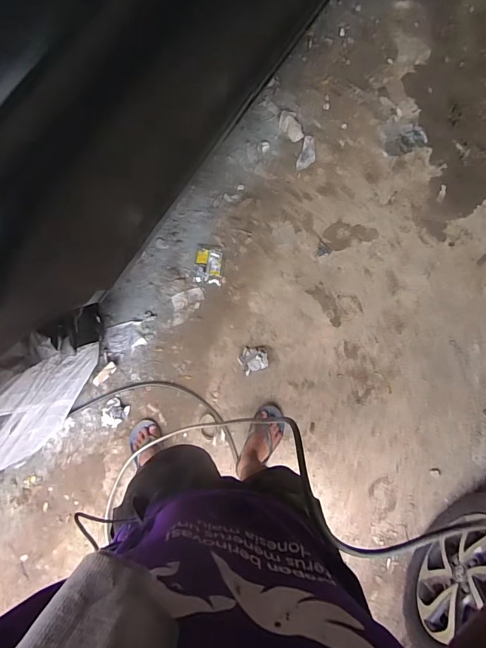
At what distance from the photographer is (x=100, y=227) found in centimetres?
104.3

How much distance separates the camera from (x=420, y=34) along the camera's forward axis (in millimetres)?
1709

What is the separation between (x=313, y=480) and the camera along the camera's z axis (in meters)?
1.464

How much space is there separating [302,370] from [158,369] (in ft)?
1.894

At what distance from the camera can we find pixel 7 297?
848mm

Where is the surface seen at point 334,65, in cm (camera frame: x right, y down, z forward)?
(39.8, -113.2, 169.6)

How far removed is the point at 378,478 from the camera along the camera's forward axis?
4.791 ft

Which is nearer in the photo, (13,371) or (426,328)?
(13,371)

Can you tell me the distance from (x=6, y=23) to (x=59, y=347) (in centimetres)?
71.7

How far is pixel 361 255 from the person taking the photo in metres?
1.562

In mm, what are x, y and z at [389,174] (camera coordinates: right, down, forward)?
(618, -629, 1633)

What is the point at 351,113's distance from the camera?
1670mm

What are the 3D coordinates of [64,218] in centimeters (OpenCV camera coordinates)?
(-42.4, -25.0, 92.0)

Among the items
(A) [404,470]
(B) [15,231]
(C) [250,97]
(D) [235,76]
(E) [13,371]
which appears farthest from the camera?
(A) [404,470]

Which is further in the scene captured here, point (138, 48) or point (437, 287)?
point (437, 287)

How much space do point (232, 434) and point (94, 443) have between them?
555mm

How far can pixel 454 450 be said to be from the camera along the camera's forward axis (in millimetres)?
1442

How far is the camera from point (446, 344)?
1.534 metres

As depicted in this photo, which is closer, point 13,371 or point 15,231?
point 15,231

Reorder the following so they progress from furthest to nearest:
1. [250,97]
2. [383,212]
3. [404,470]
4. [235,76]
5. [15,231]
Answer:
[383,212] > [404,470] > [250,97] > [235,76] > [15,231]

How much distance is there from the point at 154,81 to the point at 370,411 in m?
1.295

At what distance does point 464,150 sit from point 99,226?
5.032 feet

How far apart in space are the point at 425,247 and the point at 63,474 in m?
1.705
